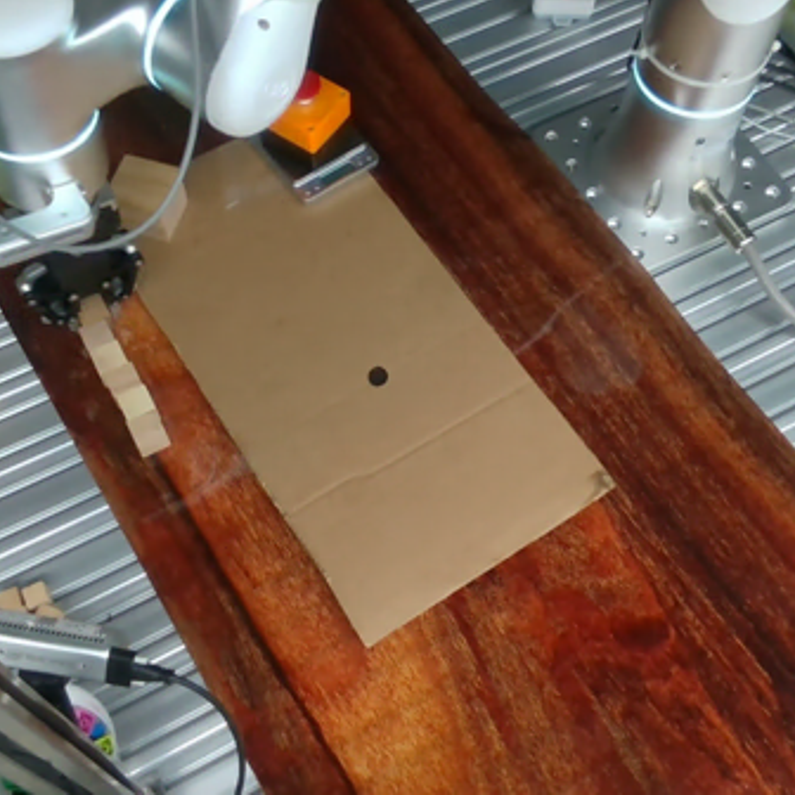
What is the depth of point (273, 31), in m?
0.774
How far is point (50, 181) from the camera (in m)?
0.855
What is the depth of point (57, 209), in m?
0.887
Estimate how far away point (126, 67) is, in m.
0.807
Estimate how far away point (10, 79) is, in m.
0.752
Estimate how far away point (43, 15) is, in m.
0.724
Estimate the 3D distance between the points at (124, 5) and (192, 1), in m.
0.048
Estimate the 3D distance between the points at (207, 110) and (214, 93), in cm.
1.9
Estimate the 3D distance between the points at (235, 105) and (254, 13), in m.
0.067
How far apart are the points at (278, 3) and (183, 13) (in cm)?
7.4
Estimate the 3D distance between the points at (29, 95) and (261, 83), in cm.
16.3
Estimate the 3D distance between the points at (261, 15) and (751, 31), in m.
0.468
